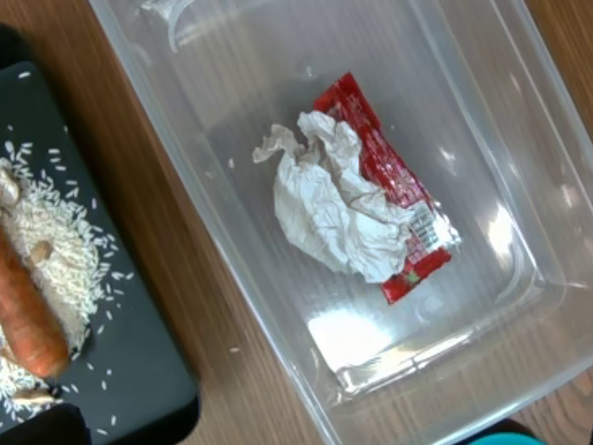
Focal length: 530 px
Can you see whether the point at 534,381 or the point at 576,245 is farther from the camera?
The point at 576,245
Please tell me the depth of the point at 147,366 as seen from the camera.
35.3 cm
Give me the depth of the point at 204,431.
35.3 cm
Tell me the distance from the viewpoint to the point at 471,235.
35.5 cm
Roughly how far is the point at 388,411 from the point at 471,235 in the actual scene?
13.5 cm
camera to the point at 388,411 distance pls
35.3 cm
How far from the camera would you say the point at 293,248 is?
35.4 cm
